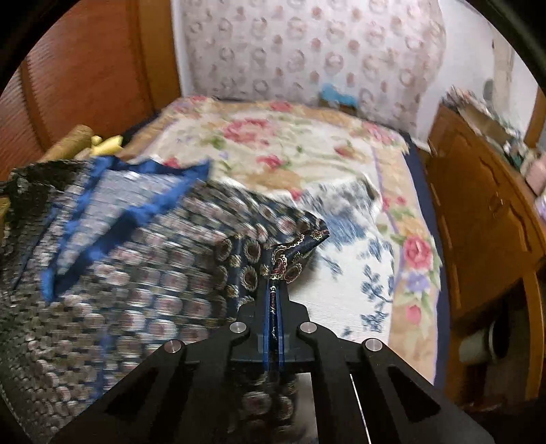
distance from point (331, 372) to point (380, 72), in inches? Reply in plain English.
A straight line from point (331, 372) to point (380, 72) would be 62.1 in long.

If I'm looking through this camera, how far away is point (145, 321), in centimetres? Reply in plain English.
The distance between the lens and point (145, 321) is 12.7 cm.

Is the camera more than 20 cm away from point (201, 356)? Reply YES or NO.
NO

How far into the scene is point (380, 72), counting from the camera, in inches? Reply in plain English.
Point (380, 72) has a depth from the camera of 37.4 in.

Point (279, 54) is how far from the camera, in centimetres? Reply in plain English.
The camera is separated from point (279, 54) by 106.7 cm.

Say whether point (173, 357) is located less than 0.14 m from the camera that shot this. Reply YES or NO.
YES

